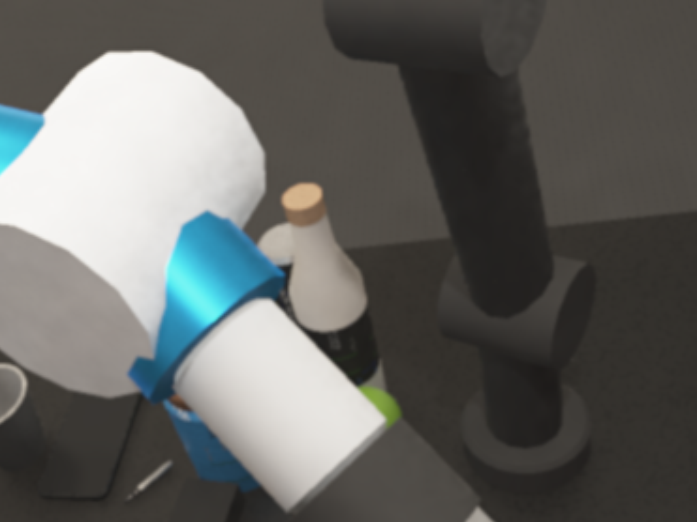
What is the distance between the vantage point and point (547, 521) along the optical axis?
30.18 inches

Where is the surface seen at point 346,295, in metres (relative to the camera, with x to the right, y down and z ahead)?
(-0.002, 0.028, 0.782)

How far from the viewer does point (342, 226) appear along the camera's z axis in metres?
2.452

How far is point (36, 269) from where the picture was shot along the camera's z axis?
1.174ft

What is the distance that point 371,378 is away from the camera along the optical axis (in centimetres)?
85.0

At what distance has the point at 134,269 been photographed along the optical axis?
1.169 feet

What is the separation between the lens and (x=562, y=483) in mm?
783

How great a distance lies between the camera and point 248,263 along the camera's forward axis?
15.25 inches

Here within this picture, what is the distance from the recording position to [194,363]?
378mm

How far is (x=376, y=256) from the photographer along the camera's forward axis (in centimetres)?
102.6
